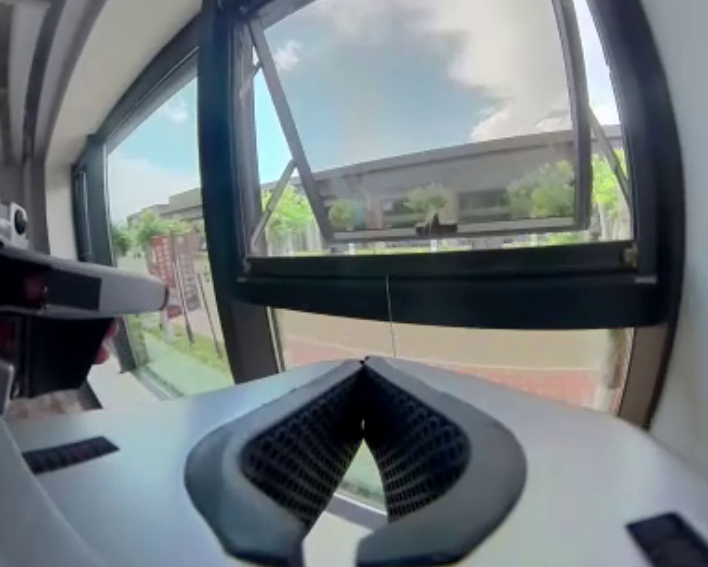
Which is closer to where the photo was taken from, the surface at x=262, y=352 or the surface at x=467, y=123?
the surface at x=467, y=123
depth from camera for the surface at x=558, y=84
~0.397 m
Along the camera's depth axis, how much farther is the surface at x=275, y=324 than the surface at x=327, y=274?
~0.255 m
